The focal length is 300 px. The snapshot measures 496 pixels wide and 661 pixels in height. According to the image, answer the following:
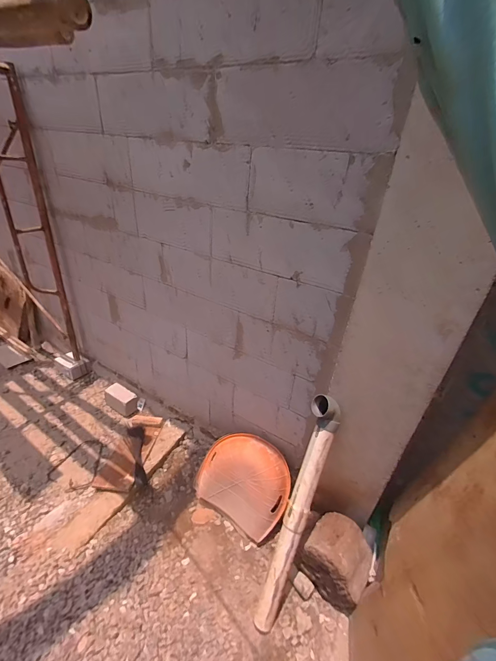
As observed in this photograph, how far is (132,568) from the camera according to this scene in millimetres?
1264

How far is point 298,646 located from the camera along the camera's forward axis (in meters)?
1.06

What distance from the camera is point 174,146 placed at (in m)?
1.09

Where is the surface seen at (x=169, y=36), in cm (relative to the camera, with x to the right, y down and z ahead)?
(-24.3, -90.8, 92.3)

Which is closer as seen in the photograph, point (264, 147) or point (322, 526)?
point (264, 147)

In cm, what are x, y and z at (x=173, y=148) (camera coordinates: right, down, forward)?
(-27.1, -66.5, 109.2)

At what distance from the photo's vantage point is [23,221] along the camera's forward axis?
1881 millimetres

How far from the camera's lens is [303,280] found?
1016 millimetres

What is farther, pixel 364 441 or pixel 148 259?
pixel 148 259

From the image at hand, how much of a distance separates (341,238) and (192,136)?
62.5 cm

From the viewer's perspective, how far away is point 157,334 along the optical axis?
1699mm

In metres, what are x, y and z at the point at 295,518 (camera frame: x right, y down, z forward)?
(0.171, 0.678, 1.076)

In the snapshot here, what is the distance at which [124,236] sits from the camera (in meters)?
1.48

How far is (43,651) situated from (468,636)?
1174mm

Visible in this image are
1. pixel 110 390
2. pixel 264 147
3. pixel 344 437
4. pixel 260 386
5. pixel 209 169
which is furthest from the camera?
pixel 110 390

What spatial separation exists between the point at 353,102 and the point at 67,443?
210.0 cm

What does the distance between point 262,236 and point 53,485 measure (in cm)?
166.1

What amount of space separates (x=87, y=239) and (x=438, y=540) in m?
1.98

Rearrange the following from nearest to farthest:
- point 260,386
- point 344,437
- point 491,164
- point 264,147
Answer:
point 491,164 → point 264,147 → point 344,437 → point 260,386

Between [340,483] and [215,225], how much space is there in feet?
3.85

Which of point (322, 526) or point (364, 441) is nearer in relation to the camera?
point (364, 441)

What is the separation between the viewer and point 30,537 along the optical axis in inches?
53.79

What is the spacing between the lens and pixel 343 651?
1062mm
